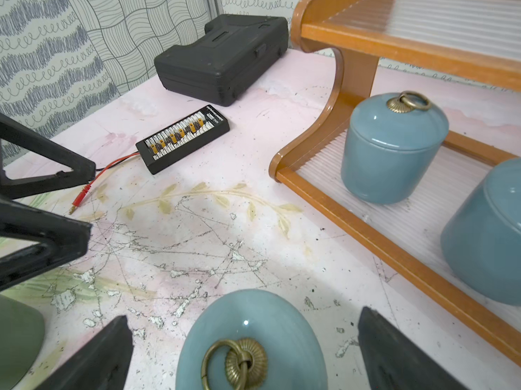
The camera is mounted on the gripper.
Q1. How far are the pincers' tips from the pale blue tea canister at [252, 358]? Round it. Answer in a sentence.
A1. The straight-line distance between the gripper tips and the pale blue tea canister at [252, 358] is 4 centimeters.

